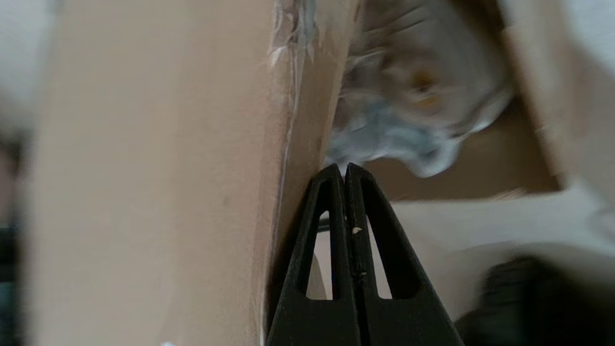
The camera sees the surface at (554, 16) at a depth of 27.5 centimeters.
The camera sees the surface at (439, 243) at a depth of 50.8 centimeters.
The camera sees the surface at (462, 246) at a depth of 49.3 centimeters.
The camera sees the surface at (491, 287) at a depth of 49.0 centimeters.
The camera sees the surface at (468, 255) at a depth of 49.8 centimeters.
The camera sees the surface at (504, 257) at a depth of 47.1 centimeters.
